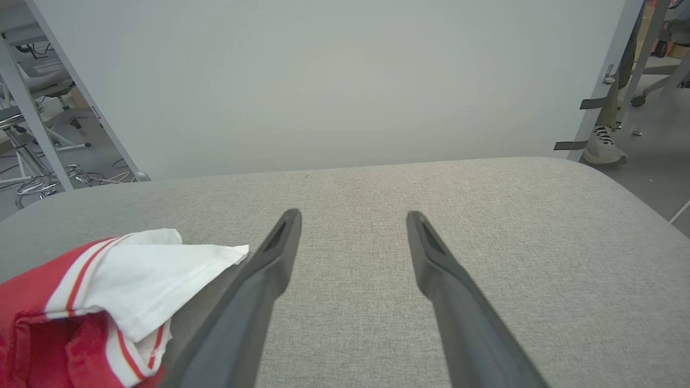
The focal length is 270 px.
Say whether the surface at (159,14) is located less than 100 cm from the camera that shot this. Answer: Yes
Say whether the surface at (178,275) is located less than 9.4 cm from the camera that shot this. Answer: No
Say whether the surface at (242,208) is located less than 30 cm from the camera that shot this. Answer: No
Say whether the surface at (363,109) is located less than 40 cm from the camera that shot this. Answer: No
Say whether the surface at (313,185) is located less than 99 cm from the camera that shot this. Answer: Yes
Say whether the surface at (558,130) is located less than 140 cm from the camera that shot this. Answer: Yes
